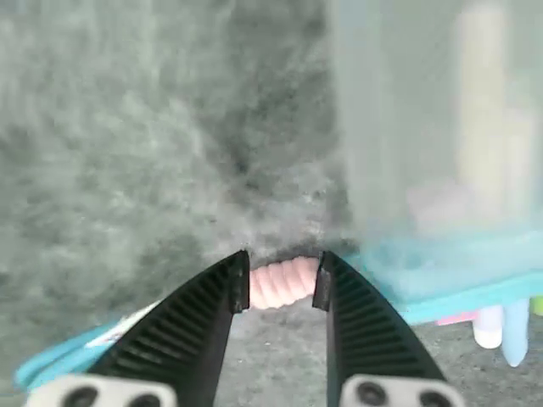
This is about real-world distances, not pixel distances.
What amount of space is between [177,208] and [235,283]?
3.3 cm

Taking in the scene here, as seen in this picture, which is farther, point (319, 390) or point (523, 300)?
point (319, 390)

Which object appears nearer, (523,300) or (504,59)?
(504,59)

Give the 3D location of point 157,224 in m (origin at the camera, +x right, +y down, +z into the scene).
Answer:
(-0.042, 0.007, 0.130)

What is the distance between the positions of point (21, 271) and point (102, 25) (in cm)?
9.3

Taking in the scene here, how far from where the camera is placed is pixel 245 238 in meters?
0.136

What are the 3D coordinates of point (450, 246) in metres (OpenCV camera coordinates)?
(0.065, 0.016, 0.146)

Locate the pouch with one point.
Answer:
[424,170]

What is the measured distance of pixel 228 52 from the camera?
4.04 inches

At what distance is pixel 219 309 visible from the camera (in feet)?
0.338

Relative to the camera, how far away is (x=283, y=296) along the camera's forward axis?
14.2 centimetres

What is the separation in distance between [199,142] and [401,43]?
0.209 feet

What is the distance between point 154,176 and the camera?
0.396 feet

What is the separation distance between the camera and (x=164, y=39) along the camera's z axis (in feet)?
0.328

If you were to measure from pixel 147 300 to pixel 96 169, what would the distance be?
2.28 inches

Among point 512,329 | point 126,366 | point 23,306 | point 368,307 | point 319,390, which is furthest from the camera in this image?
point 319,390

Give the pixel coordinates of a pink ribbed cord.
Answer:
(276, 287)

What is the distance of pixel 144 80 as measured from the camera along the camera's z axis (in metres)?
0.105

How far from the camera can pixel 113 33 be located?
98 millimetres
